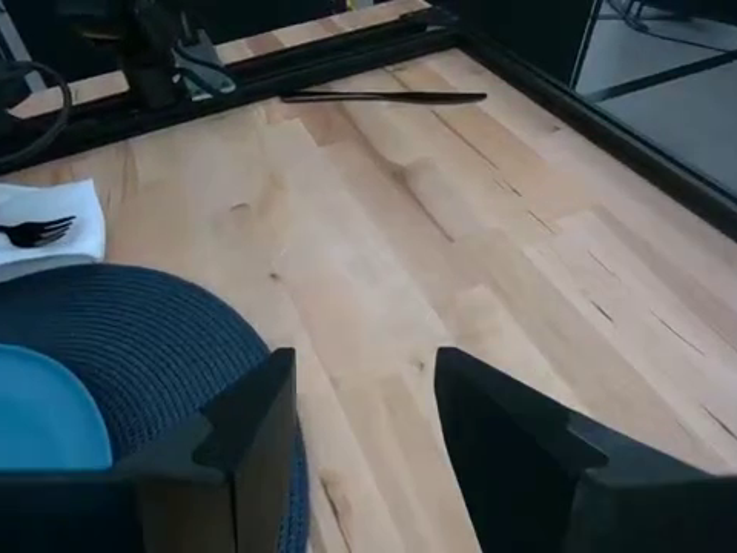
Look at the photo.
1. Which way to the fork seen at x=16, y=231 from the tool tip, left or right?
left
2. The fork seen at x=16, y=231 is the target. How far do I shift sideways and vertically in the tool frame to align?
11.1in to the left; 2.3in down
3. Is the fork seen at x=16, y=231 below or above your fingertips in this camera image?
above
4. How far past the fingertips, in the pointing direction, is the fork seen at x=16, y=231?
approx. 13.1in
